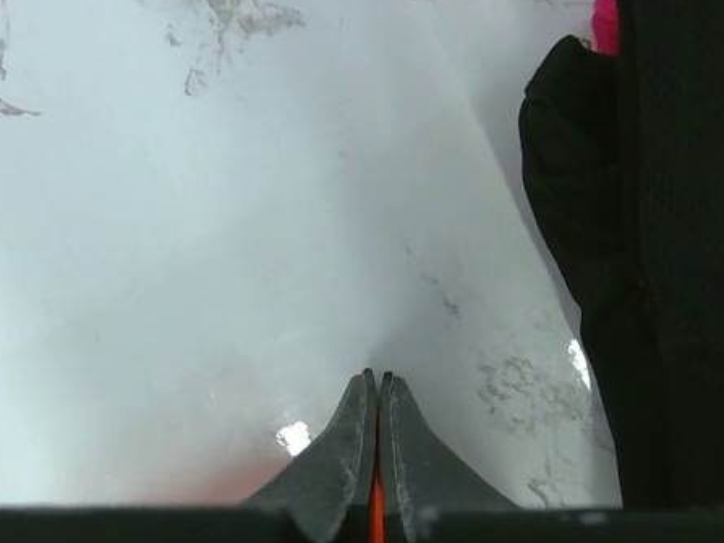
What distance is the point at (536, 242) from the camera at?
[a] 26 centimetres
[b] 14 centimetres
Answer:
b
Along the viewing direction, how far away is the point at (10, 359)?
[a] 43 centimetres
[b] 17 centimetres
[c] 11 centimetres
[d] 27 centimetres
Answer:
b
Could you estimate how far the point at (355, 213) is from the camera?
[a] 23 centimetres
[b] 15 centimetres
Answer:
b
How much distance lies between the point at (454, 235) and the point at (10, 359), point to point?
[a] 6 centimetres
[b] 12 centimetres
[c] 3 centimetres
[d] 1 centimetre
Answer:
b
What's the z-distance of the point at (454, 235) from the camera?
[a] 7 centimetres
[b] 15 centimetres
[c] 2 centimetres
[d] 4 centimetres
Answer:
b
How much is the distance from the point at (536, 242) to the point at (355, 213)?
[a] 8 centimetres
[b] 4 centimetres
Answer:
b
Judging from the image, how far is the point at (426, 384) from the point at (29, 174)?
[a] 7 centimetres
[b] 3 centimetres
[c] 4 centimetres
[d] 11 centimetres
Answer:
d
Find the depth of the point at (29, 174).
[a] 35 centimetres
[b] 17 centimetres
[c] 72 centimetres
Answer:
b
